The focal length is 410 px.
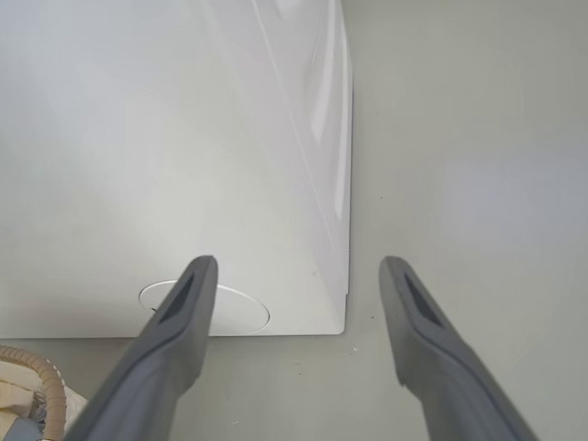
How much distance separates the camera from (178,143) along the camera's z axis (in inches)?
6.89

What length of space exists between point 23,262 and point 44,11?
20.8cm

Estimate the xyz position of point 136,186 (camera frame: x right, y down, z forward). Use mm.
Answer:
(-79, -17, 201)

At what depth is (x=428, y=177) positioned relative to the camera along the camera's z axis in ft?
1.48

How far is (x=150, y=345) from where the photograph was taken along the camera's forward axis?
7.3 centimetres

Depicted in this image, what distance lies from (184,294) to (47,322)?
36.4 centimetres

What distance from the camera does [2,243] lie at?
262 mm

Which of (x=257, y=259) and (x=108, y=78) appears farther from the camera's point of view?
(x=257, y=259)

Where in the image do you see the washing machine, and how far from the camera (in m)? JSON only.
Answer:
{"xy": [85, 112], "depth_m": 0.166}

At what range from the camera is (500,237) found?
1.267ft

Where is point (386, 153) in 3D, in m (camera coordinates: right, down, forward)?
(0.112, -0.080, 0.491)

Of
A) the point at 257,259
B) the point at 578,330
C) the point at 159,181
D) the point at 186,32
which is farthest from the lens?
the point at 578,330

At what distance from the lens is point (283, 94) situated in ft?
0.62

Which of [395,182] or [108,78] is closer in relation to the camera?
[108,78]

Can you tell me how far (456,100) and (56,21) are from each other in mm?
483

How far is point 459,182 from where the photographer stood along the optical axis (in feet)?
1.44

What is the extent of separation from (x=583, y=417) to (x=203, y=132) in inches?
12.45

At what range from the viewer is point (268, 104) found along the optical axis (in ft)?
0.57
